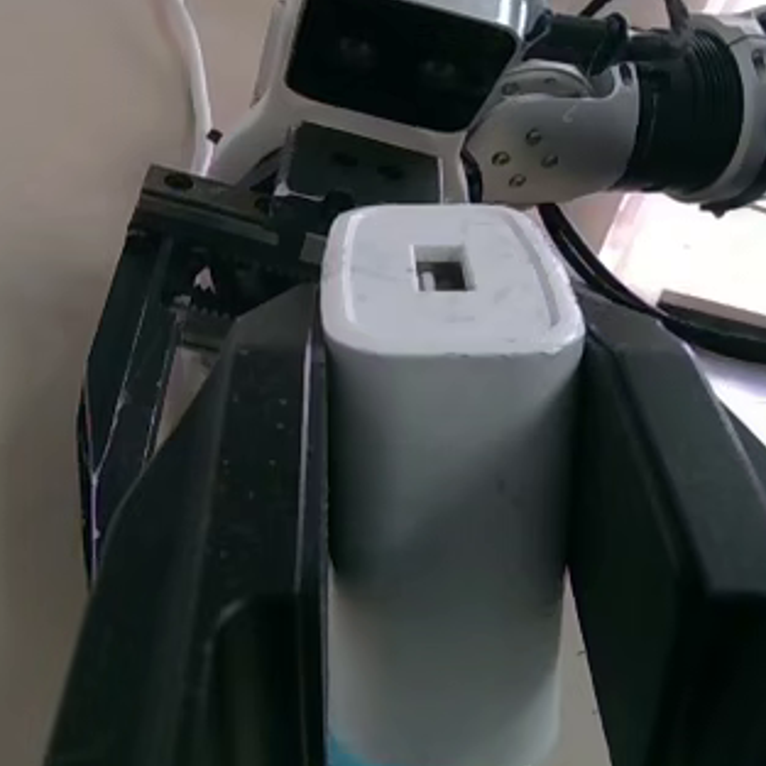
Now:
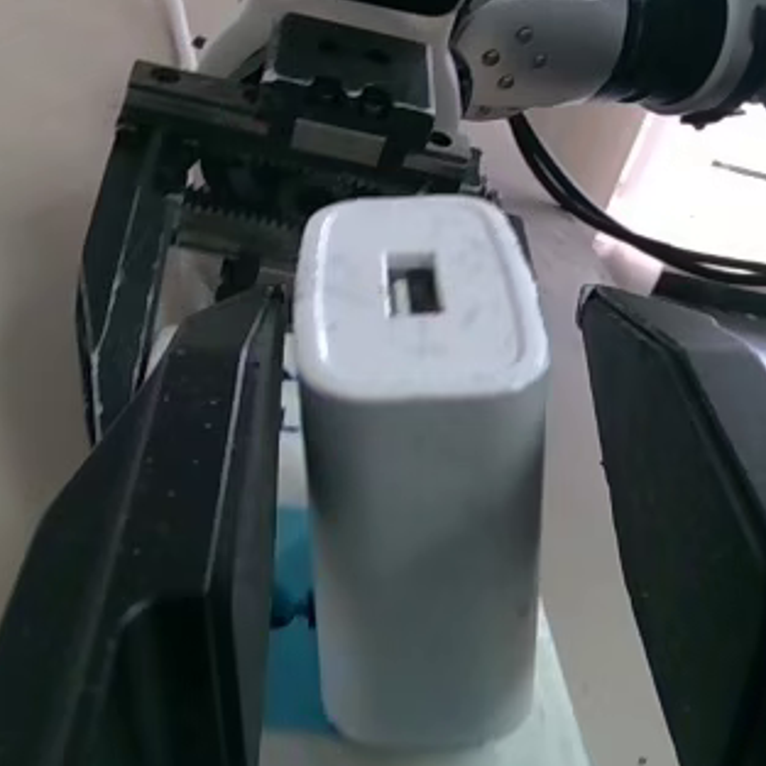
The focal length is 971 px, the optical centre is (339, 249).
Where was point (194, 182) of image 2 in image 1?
[201, 284]
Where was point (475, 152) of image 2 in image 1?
hidden
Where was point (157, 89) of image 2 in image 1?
[170, 196]
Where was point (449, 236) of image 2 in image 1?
moved
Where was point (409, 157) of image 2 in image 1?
hidden
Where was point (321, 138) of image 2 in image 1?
hidden
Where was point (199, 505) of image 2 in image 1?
on the gripper
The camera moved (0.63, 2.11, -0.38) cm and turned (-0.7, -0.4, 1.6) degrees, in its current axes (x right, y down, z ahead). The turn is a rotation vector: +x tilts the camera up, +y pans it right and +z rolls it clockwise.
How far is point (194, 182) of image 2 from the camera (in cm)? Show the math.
Same point in image 1: (201, 284)
Lens distortion: small
Corrected for the turn = (201, 284) rotated by (0.7, 0.4, -1.6) degrees = (209, 276)
Parallax in y = 276 - 182 = 94 px
Pixels from centre = 276 - 249 = 27 px
Depth = (focal length * move down - pixels from centre * move ahead) / parallax = (971 * 2.11 - 27 * (-0.38)) / 94 = (2048.81 - (-10.26)) / 94 = 2059.07 / 94 = 21.9 cm
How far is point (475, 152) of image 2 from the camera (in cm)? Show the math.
Same point in image 1: hidden, so can't triangulate
Estimated depth ≈ 21.4 cm
